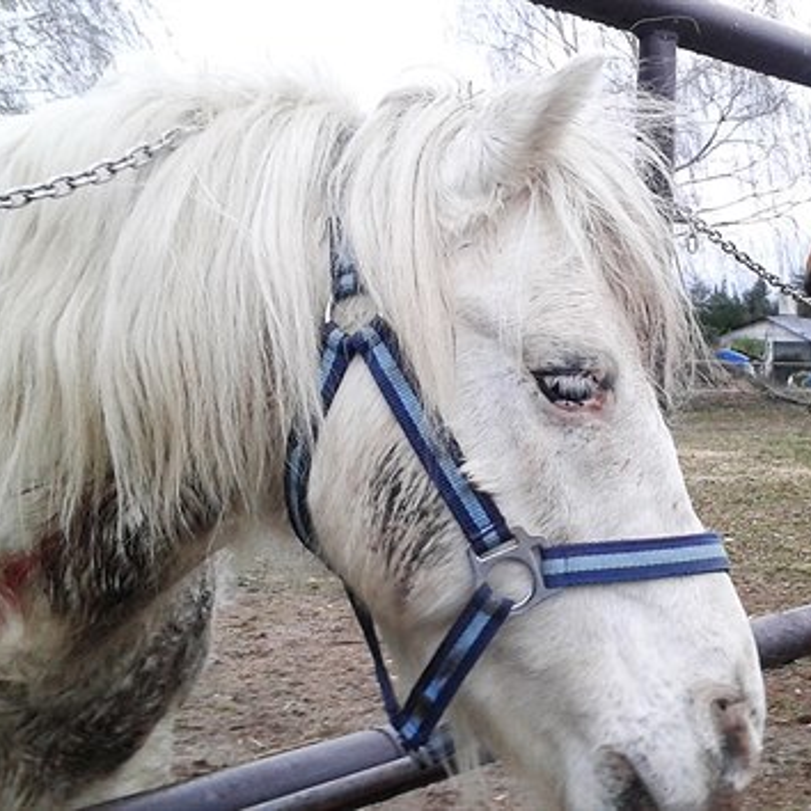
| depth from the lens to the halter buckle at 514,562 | 1.20 metres |
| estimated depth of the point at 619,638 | 1.20 metres |
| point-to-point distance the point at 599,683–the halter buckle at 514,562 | 0.10 metres |
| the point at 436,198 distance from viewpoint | 1.26 metres |
